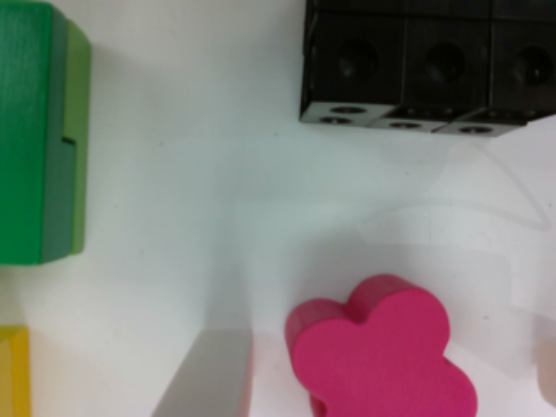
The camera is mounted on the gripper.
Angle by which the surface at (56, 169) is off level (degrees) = 89 degrees
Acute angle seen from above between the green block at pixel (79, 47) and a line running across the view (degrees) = 87 degrees
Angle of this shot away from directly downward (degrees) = 3 degrees
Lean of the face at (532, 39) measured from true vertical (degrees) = 86 degrees
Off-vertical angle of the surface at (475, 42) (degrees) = 89 degrees
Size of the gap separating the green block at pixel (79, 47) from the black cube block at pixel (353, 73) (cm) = 5.8 centimetres
